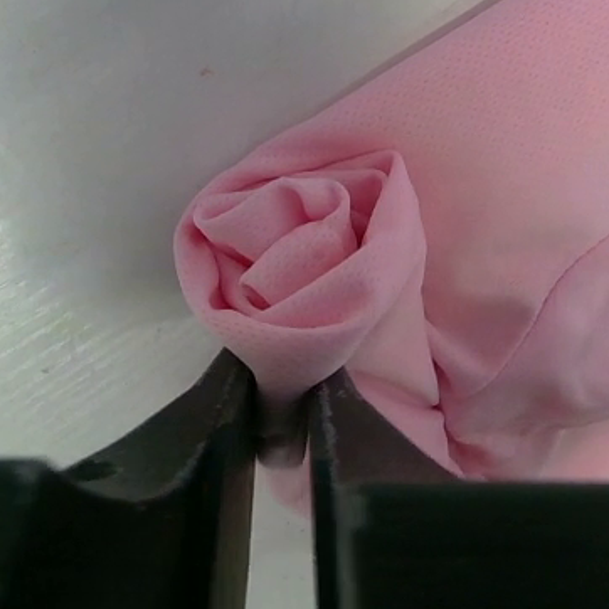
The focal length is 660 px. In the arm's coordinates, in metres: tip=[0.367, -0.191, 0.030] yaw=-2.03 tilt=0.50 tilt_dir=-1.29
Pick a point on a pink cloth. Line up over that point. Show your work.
Pink cloth: at (576, 219)
Where the gripper would land: (262, 306)
Gap right in the picture ≈ 0.083 m
Gap up in the picture ≈ 0.015 m
Picture right, in the arm's axes = (cos(yaw), sin(yaw)) = (cos(-2.03), sin(-2.03)) = (-0.443, -0.896)
Picture up, in the arm's axes = (-sin(yaw), cos(yaw)) = (0.896, -0.443)
Move = gap right × picture right + gap up × picture up = 0.083 × (-0.443, -0.896) + 0.015 × (0.896, -0.443) = (-0.023, -0.081) m
Goal = tip + move = (0.367, -0.191) + (-0.023, -0.081) = (0.344, -0.272) m
Distance to move = √((-0.023)² + (-0.081)²) = 0.084 m
Lined up before the move (within 0.02 m)? 0.084 ≥ 0.02, so no
